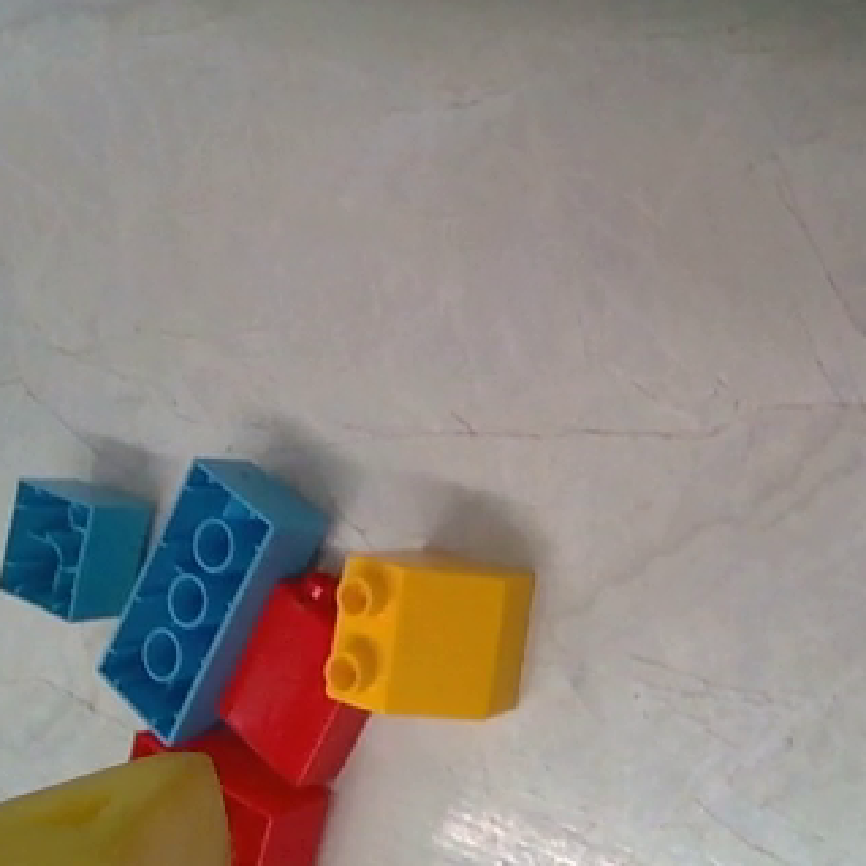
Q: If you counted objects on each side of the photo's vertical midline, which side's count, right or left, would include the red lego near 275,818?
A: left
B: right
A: A
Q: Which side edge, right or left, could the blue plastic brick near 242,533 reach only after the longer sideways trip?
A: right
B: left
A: A
